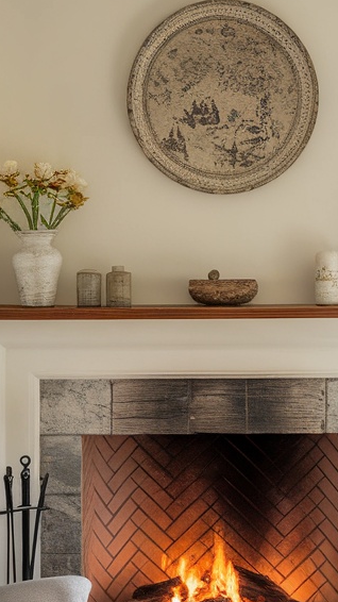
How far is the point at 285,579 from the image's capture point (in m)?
4.91

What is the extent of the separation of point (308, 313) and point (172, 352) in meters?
0.50

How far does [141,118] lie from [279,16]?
24.1 inches

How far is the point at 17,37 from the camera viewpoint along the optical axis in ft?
15.5

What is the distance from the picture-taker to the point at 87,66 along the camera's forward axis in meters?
4.72

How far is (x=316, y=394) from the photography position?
4.58m

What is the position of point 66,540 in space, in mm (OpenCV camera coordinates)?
(-366, 854, 4590)

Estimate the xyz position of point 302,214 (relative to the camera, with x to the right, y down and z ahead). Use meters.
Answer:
(0.48, -0.31, 4.68)

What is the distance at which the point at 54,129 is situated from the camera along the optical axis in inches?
186

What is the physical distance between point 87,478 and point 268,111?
59.1 inches

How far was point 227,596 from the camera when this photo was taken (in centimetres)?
484

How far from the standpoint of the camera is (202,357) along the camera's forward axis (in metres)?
4.57

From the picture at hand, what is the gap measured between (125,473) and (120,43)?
1587mm

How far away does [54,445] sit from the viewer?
4.62 meters

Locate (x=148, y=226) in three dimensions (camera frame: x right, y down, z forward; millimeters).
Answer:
(-74, -268, 4696)

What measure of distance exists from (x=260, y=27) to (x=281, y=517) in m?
1.82

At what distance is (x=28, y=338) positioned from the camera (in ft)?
15.0

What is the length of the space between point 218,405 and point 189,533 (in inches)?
24.6
